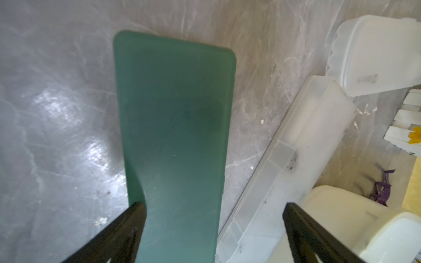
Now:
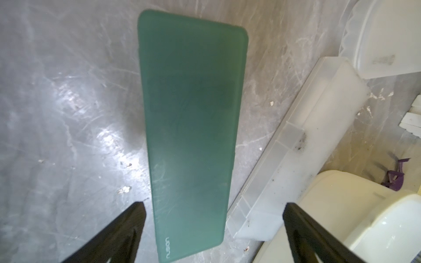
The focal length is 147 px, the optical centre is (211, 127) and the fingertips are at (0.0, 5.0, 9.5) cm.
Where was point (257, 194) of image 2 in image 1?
[249, 217]
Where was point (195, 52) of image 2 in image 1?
[180, 73]
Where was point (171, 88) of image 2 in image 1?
[153, 112]
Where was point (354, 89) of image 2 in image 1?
[341, 107]
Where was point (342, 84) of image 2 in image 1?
[330, 102]
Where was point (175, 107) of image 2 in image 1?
[157, 132]
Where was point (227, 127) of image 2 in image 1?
[215, 150]
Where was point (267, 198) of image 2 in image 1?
[259, 221]
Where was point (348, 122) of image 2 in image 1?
[337, 139]
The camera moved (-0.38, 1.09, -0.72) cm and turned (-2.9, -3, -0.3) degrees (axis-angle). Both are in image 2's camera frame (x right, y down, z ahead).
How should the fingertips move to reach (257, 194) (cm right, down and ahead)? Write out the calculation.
In image 1: (249, 217)
Lens distortion: small, but non-square pixels can throw off triangulation
Depth by eye ≈ 15.9 cm
Right of the camera ≈ 5.0 cm
Down from the camera ≈ 6.8 cm
From the fingertips = (right, down, depth) − fingertips = (5.0, 6.8, 15.9) − (0.0, 5.0, 9.5) = (5.0, 1.8, 6.4) cm
Between the fingers? no
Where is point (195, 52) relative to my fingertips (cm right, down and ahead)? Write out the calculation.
In image 1: (180, 73)
Lens distortion: small, but non-square pixels can throw off triangulation
Depth by eye ≈ 9.1 cm
Right of the camera ≈ -1.0 cm
Down from the camera ≈ -4.4 cm
From the fingertips = (right, down, depth) − fingertips = (-1.0, -4.4, 9.1) − (0.0, 5.0, 9.5) = (-1.0, -9.4, -0.4) cm
Between the fingers? no
